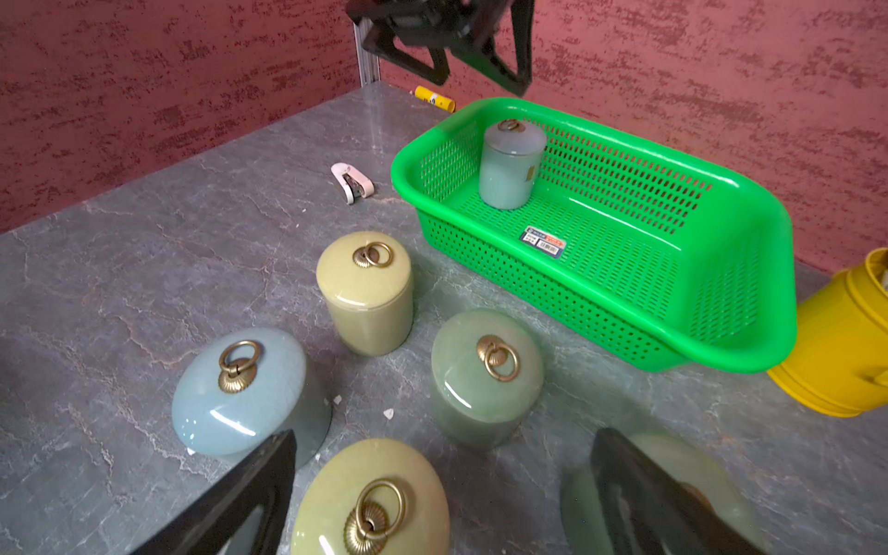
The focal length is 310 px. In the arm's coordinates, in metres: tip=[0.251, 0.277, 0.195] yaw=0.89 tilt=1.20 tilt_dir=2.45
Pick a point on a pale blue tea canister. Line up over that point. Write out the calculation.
Pale blue tea canister: pixel (251, 391)
Spot straight below the gripper: (436, 503)
Gap right in the picture ≈ -0.116 m
Gap up in the picture ≈ 0.051 m
Picture right, in the arm's axes = (cos(yaw), sin(yaw)) = (cos(0.89), sin(0.89)) = (0.629, 0.777)
Picture up, in the arm's axes = (-sin(yaw), cos(yaw)) = (-0.777, 0.629)
Move = gap right · picture right + gap up · picture up = -0.116 · (0.629, 0.777) + 0.051 · (-0.777, 0.629) = (-0.113, -0.058) m
Goal = tip + move = (0.251, 0.277) + (-0.113, -0.058) = (0.138, 0.219) m
Distance to move = √((-0.113)² + (-0.058)²) = 0.127 m
Already lined up (within 0.02 m)? 0.127 ≥ 0.02, so no
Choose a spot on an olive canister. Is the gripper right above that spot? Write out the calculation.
Olive canister: pixel (365, 274)
Spot straight below the gripper: (436, 503)
Gap right in the picture ≈ -0.059 m
Gap up in the picture ≈ 0.140 m
Picture right, in the arm's axes = (cos(yaw), sin(yaw)) = (cos(0.89), sin(0.89)) = (0.629, 0.777)
Picture up, in the arm's axes = (-sin(yaw), cos(yaw)) = (-0.777, 0.629)
Move = gap right · picture right + gap up · picture up = -0.059 · (0.629, 0.777) + 0.140 · (-0.777, 0.629) = (-0.146, 0.042) m
Goal = tip + move = (0.251, 0.277) + (-0.146, 0.042) = (0.105, 0.319) m
Distance to move = √((-0.146)² + 0.042²) = 0.152 m
Lined up (within 0.02 m)? 0.152 ≥ 0.02, so no
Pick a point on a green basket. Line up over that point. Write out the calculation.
Green basket: pixel (670, 280)
Spot straight below the gripper: (436, 503)
Gap right in the picture ≈ 0.284 m
Gap up in the picture ≈ 0.224 m
Picture right, in the arm's axes = (cos(yaw), sin(yaw)) = (cos(0.89), sin(0.89)) = (0.629, 0.777)
Picture up, in the arm's axes = (-sin(yaw), cos(yaw)) = (-0.777, 0.629)
Move = gap right · picture right + gap up · picture up = 0.284 · (0.629, 0.777) + 0.224 · (-0.777, 0.629) = (0.005, 0.362) m
Goal = tip + move = (0.251, 0.277) + (0.005, 0.362) = (0.256, 0.639) m
Distance to move = √(0.005² + 0.362²) = 0.362 m
Already lined up (within 0.02 m)? 0.362 ≥ 0.02, so no
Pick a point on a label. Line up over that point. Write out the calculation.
Label: pixel (553, 245)
Spot straight below the gripper: (436, 503)
Gap right in the picture ≈ 0.150 m
Gap up in the picture ≈ 0.272 m
Picture right, in the arm's axes = (cos(yaw), sin(yaw)) = (cos(0.89), sin(0.89)) = (0.629, 0.777)
Picture up, in the arm's axes = (-sin(yaw), cos(yaw)) = (-0.777, 0.629)
Move = gap right · picture right + gap up · picture up = 0.150 · (0.629, 0.777) + 0.272 · (-0.777, 0.629) = (-0.117, 0.288) m
Goal = tip + move = (0.251, 0.277) + (-0.117, 0.288) = (0.134, 0.565) m
Distance to move = √((-0.117)² + 0.288²) = 0.311 m
Already lined up (within 0.02 m)? 0.311 ≥ 0.02, so no
